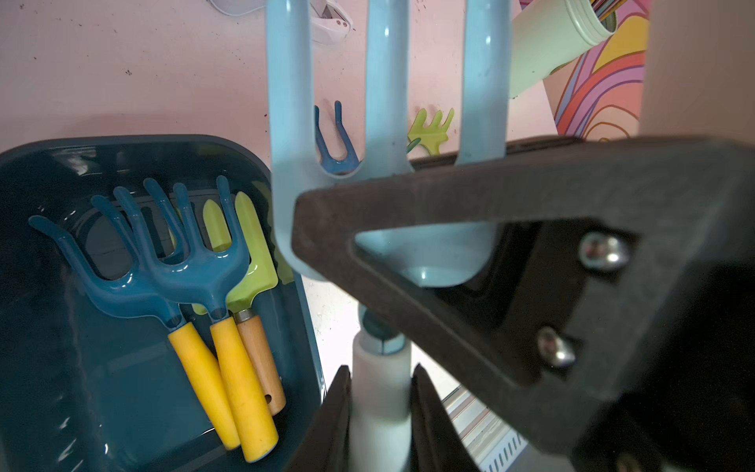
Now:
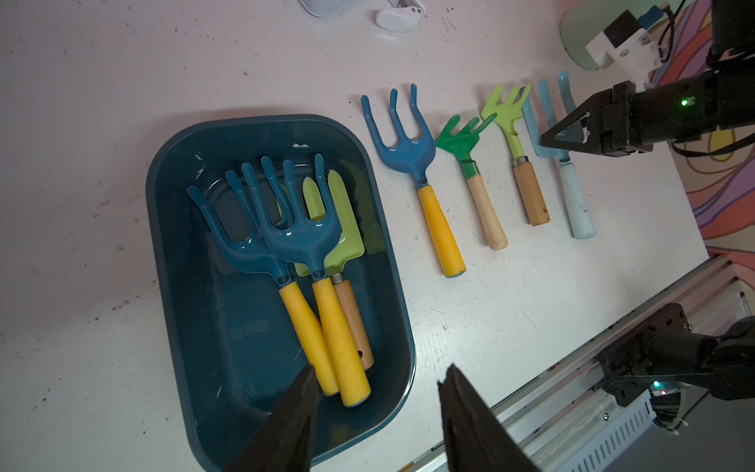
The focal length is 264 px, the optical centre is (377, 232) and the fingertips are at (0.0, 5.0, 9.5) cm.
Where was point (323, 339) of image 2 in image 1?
[222, 388]
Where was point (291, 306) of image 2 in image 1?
[184, 353]
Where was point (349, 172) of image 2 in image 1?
[261, 194]
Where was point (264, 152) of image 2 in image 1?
[151, 171]
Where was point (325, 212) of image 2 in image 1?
[231, 240]
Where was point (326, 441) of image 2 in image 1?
out of view
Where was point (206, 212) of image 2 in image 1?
[64, 244]
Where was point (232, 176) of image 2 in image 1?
[101, 201]
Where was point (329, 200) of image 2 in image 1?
[236, 227]
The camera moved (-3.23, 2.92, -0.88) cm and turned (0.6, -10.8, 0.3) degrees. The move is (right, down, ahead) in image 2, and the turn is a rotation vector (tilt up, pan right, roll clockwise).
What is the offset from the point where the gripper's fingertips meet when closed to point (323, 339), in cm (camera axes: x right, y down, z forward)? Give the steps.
In image 1: (222, 388)
Lens distortion: small
Without the rotation = (222, 388) rotated by (-0.6, 10.8, -0.3) degrees = (283, 379)
Disparity in x = 283 - 323 = -40 px
Pixels from centre = 283 - 377 = -94 px
Depth = (focal length · move right - pixels from centre · move ahead) / disparity = (264 · (-3.23) - (-94) · (-0.88)) / (-40) = (-852.72 - 82.72) / (-40) = -935.44 / (-40) = 23.4 cm
Right of the camera ≈ -4.8 cm
Down from the camera ≈ 8.9 cm
Offset = (right, down, depth) - fingertips = (-4.8, 8.9, 23.4) - (0.0, 5.0, 9.5) = (-4.8, 3.9, 13.9) cm
Between the fingers? no
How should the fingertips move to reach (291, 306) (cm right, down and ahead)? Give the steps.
In image 1: (184, 353)
Lens distortion: small
Without the rotation = (184, 353) rotated by (-0.6, 10.8, -0.3) degrees = (252, 344)
Disparity in x = 252 - 291 = -39 px
Pixels from centre = 252 - 377 = -125 px
Depth = (focal length · move right - pixels from centre · move ahead) / disparity = (264 · (-3.23) - (-125) · (-0.88)) / (-39) = (-852.72 - 110) / (-39) = -962.72 / (-39) = 24.7 cm
Right of the camera ≈ -8.0 cm
Down from the camera ≈ 6.5 cm
Offset = (right, down, depth) - fingertips = (-8.0, 6.5, 24.7) - (0.0, 5.0, 9.5) = (-8.0, 1.5, 15.2) cm
Between the fingers? no
